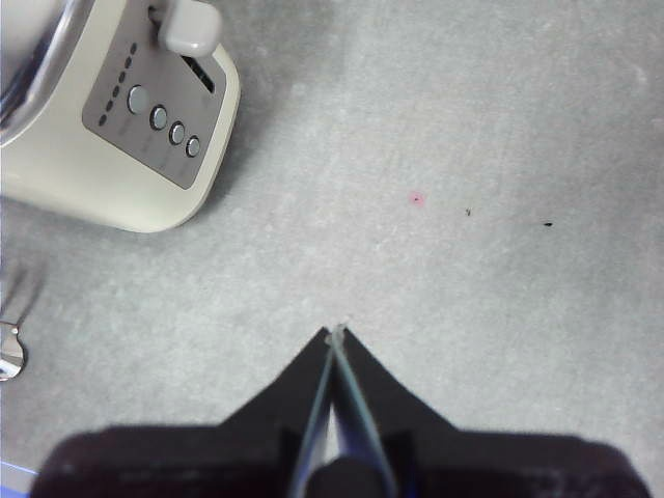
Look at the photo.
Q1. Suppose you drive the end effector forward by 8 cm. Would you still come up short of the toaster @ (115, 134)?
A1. Yes.

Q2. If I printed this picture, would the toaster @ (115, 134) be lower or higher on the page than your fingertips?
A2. Higher.

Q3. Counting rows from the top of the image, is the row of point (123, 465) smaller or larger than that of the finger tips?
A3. Larger.

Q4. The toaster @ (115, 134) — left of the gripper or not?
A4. Yes.

